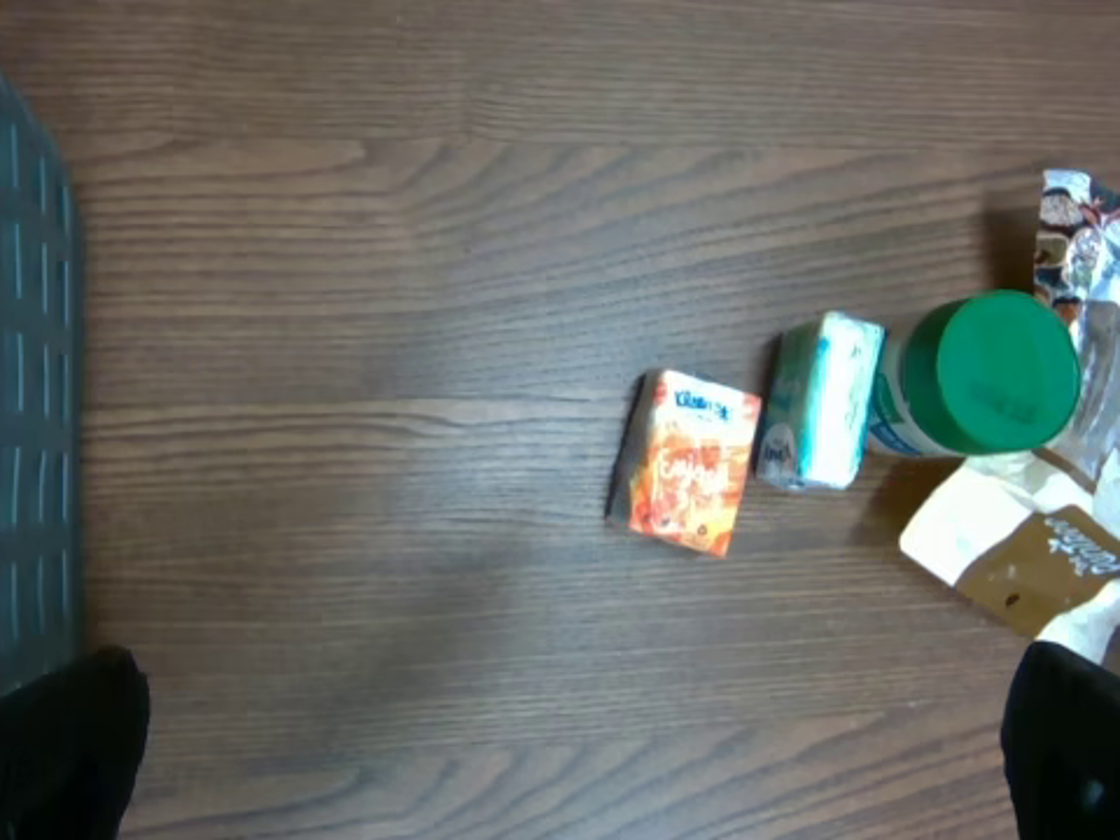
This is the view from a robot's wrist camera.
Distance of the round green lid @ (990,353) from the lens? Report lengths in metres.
around 0.30 metres
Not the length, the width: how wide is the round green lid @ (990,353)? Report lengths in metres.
around 0.07 metres
